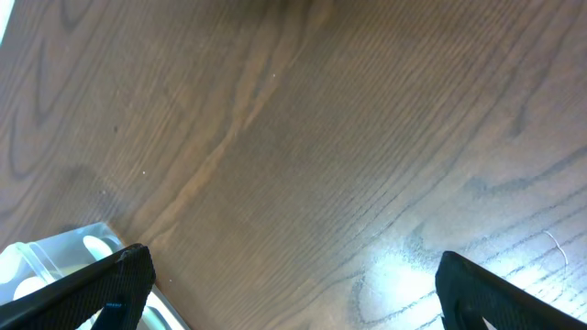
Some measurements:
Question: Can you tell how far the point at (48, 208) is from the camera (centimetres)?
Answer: Roughly 42.1 cm.

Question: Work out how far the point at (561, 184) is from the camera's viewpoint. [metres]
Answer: Approximately 0.222 m.

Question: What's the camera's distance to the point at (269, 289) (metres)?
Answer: It's about 0.323 m away.

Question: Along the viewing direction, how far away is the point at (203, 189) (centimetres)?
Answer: 32.8 cm from the camera.

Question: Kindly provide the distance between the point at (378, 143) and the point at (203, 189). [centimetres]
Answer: Straight line: 19.2 cm.

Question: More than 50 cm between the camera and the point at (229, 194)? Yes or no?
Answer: No

